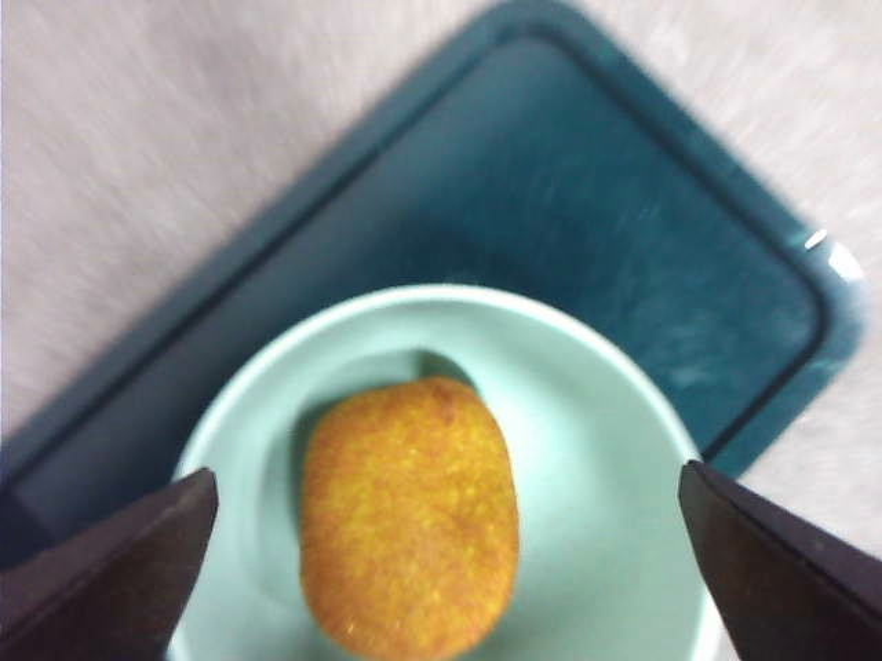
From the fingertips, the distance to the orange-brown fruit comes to 1.2 inches.
